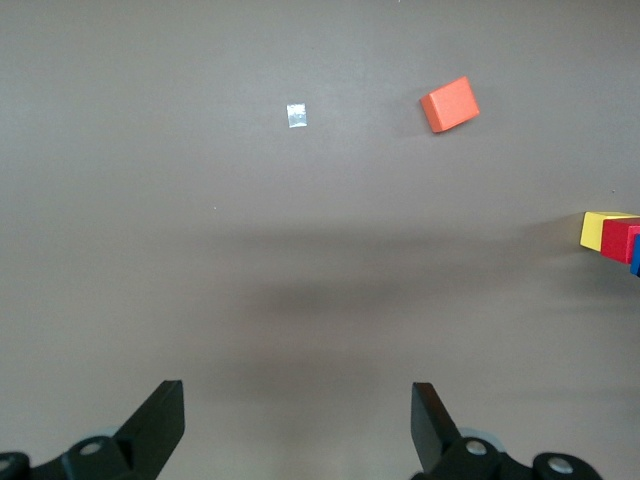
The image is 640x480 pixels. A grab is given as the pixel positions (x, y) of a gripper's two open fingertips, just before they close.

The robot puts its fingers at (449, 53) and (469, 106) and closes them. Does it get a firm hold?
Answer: No

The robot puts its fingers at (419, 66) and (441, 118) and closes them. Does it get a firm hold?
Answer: No

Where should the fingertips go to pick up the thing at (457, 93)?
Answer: [[437, 80], [455, 133]]

